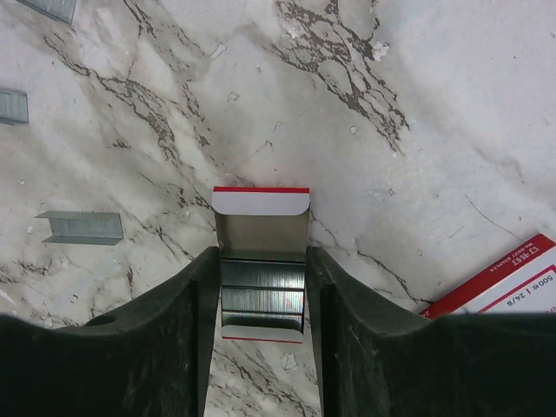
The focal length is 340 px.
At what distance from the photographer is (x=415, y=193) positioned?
138 mm

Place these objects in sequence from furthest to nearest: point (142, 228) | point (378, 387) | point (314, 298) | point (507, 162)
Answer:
point (142, 228)
point (507, 162)
point (314, 298)
point (378, 387)

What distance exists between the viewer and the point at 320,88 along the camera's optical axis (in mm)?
128

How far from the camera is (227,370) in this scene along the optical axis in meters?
0.180

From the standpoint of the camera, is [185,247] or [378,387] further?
[185,247]

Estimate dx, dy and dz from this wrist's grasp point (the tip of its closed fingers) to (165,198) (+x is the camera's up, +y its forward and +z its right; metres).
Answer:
(0.023, 0.001, -0.043)

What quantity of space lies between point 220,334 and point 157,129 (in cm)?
10.3

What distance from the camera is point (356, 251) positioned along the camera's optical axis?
0.149 m

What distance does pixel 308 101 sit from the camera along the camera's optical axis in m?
0.130

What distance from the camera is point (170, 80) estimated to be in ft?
0.436

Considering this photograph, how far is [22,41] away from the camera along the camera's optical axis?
0.134 meters

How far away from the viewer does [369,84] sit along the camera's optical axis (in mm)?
126

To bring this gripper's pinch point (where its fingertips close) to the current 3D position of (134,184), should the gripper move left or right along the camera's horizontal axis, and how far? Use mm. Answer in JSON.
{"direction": "left", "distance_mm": 57}

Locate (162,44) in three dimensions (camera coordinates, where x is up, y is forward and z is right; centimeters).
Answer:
(6.3, 12.9, -4.4)

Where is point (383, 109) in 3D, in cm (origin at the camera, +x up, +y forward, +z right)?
(3.8, 12.8, 3.9)

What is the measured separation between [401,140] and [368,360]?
10.1 centimetres

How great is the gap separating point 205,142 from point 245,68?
0.109 ft

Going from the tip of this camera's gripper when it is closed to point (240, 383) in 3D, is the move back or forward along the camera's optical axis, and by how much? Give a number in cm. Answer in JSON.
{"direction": "forward", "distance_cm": 3.2}

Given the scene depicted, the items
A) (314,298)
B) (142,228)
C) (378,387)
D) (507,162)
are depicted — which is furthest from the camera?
(142,228)

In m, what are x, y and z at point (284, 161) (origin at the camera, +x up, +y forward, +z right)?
(0.020, 0.139, 0.002)

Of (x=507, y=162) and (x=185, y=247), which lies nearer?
(x=507, y=162)

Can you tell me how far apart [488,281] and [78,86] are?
0.611 feet

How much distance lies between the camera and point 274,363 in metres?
0.175

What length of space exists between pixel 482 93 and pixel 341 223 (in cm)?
7.1

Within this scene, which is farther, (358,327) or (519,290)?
(519,290)

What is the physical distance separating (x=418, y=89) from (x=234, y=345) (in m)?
0.143

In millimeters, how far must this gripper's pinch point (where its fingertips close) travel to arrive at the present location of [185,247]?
37
